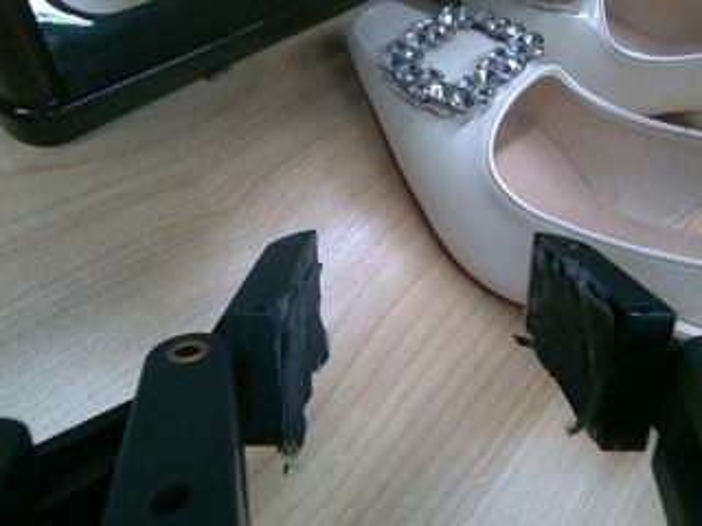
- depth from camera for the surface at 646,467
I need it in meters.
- About 0.163 meters.
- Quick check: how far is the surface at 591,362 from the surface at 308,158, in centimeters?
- I get 12.8 centimeters.
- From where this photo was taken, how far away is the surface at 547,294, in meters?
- I'd say 0.095 meters.
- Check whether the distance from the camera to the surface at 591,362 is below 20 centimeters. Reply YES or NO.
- YES.
